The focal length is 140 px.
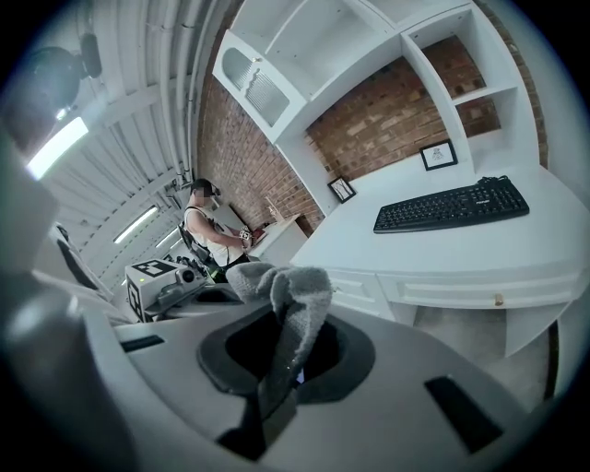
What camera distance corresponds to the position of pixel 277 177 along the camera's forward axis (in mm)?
1304

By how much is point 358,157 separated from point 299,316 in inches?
36.80

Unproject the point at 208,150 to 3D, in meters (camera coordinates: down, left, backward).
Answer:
(-1.185, 1.253, -1.715)

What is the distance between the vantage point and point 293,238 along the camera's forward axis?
1.345 meters

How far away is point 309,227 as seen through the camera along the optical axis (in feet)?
4.841

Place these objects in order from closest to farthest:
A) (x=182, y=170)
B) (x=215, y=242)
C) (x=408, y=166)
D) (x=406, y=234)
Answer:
(x=406, y=234) → (x=408, y=166) → (x=215, y=242) → (x=182, y=170)

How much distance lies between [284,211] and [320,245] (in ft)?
3.553

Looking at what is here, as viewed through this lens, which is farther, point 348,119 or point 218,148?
point 218,148

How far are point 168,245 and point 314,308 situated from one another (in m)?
5.336

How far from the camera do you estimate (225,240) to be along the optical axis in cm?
124.8

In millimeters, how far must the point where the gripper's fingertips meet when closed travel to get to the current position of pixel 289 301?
28

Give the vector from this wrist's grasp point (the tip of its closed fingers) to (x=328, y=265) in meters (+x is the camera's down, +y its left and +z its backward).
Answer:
(0.064, -0.126, -0.348)

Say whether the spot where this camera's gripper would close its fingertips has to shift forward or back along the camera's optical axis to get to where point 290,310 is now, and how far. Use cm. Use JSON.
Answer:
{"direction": "back", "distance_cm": 2.8}

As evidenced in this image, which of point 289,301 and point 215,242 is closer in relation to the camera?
point 289,301

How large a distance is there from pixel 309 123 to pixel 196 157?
2.453 metres

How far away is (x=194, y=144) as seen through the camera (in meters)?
1.776

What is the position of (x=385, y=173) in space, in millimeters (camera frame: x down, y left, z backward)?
(-310, -504, -647)

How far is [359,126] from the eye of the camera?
63.0cm

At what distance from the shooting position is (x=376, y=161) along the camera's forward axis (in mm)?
703

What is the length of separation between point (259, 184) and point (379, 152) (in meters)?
1.260

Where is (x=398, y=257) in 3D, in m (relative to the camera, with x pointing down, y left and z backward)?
(0.069, -0.266, -0.300)

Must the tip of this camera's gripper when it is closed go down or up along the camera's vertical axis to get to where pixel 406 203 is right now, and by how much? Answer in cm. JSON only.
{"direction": "up", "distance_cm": 14.6}

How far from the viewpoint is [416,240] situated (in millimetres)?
295

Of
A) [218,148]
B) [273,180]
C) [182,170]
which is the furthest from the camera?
[182,170]

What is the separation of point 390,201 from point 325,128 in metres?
0.607

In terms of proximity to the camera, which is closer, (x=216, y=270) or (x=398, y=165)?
(x=398, y=165)

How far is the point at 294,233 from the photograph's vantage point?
1360 mm
